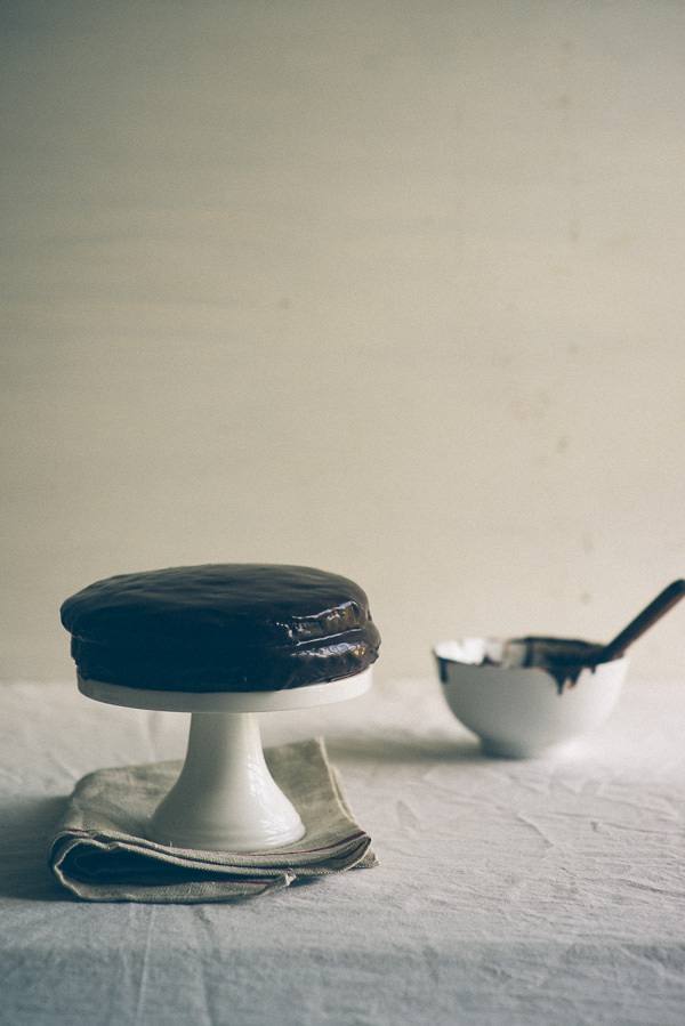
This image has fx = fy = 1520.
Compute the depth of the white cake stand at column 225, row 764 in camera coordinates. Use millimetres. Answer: 1037 mm
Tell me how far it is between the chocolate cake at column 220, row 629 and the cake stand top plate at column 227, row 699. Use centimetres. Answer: 4.5 cm
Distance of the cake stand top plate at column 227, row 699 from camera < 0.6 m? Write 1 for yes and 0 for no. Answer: 0
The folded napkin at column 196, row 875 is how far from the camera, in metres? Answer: 0.985 m
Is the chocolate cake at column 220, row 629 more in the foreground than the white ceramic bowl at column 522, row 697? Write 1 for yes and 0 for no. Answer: 1
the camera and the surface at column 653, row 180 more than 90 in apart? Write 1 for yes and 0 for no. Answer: 0
